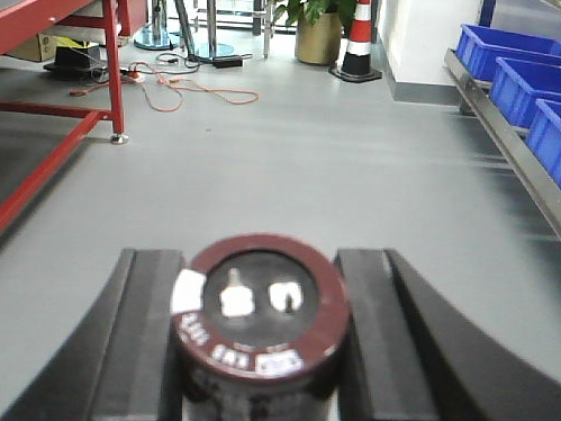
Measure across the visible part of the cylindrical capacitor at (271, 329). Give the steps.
Real size: about 2.9 cm
Edge pixels: (171, 329), (349, 329)
Size in the image = 349 - 171 = 178 px
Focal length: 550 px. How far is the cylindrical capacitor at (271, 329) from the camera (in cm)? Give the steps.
Distance = focal length * real size / size in the image = 550 * 2.9 / 178 = 9.0 cm
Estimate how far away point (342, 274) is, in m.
0.10
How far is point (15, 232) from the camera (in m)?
1.84
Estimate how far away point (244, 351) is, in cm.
8.6
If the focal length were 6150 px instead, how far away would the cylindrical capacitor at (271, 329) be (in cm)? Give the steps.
Distance = focal length * real size / size in the image = 6150 * 2.9 / 178 = 100.2 cm
